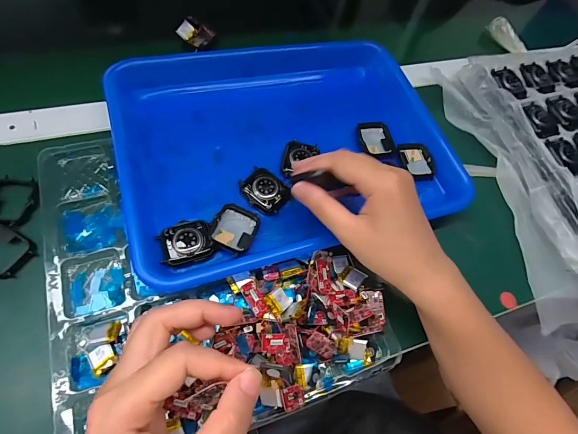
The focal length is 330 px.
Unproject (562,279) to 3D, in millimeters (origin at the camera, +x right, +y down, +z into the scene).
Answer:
(279, 64, 341)

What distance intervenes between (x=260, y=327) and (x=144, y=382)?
111 mm

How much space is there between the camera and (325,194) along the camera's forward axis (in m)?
0.251

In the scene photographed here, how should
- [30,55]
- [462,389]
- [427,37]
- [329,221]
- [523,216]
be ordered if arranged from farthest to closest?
[427,37], [30,55], [523,216], [462,389], [329,221]

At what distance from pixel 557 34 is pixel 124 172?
1.232 metres

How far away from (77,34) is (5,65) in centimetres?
21.4

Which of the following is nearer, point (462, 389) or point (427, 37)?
point (462, 389)

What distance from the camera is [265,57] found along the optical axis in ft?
1.226

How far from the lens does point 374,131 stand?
37.5cm

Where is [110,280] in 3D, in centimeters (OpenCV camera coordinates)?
(-15.0, 5.4, 28.1)

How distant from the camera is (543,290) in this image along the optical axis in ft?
1.106

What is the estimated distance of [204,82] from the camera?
36.3 cm

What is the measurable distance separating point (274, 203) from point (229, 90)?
0.150 m

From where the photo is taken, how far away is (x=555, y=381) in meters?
0.661

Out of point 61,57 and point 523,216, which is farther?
point 61,57

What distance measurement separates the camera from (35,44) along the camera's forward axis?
0.768 meters

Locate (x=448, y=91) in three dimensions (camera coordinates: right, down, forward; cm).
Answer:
(20.0, -15.7, 41.9)

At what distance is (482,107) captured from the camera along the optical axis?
42.5cm

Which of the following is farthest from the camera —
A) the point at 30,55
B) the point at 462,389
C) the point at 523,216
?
the point at 30,55

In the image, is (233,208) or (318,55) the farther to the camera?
(318,55)

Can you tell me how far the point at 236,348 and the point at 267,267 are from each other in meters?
0.072

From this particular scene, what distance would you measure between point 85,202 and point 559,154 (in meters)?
0.480

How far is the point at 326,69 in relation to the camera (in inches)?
15.39
